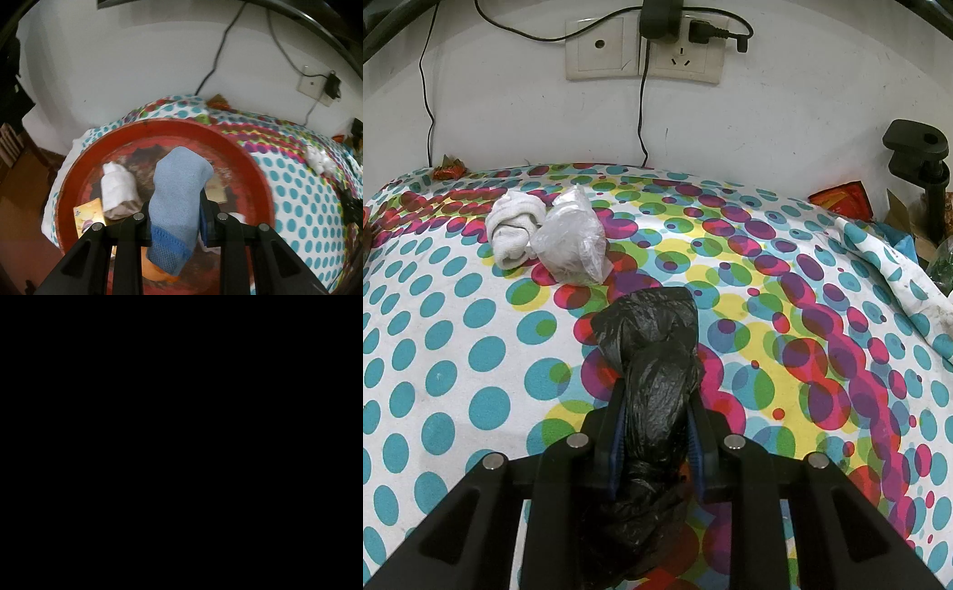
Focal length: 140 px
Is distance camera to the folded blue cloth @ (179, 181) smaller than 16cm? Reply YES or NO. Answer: YES
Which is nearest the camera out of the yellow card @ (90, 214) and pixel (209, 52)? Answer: the yellow card @ (90, 214)
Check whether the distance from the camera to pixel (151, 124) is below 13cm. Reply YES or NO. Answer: NO
